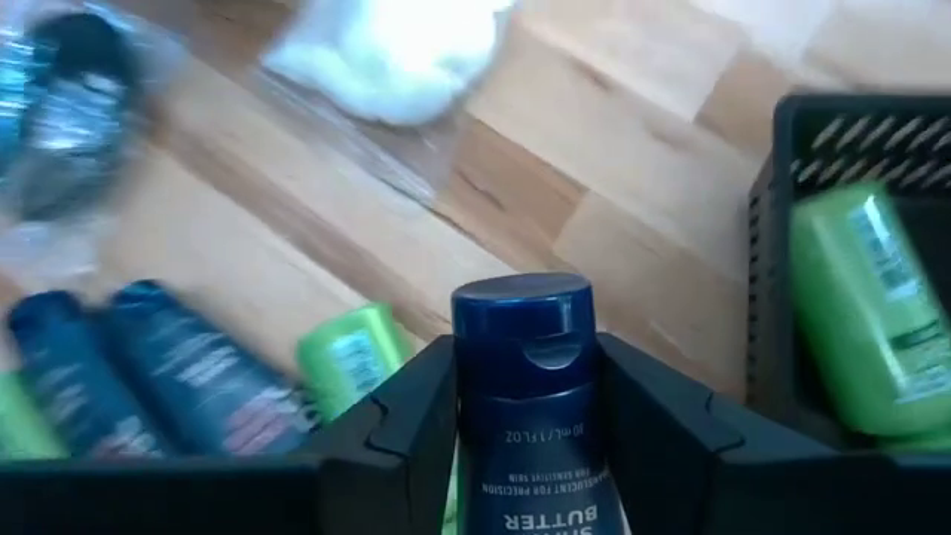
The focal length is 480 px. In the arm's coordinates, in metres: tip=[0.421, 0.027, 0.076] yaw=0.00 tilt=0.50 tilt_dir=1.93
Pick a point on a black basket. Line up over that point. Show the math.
Black basket: at (856, 149)
Where the gripper would land: (531, 349)
Gap right in the picture ≈ 0.098 m
Gap up in the picture ≈ 0.061 m
Picture right, in the arm's axes = (cos(yaw), sin(yaw)) = (cos(0.00), sin(0.00)) = (1.000, 0.000)
Picture up, in the arm's axes = (-sin(yaw), cos(yaw)) = (0.000, 1.000)
Move = gap right * picture right + gap up * picture up = 0.098 * (1.000, 0.000) + 0.061 * (0.000, 1.000) = (0.098, 0.061) m
New position = tip + move = (0.421, 0.027) + (0.098, 0.061) = (0.519, 0.088) m
Length of the move = sqrt(0.098^2 + 0.061^2) = 0.115 m
Lined up already (within 0.02 m)? 0.115 >= 0.02, so no
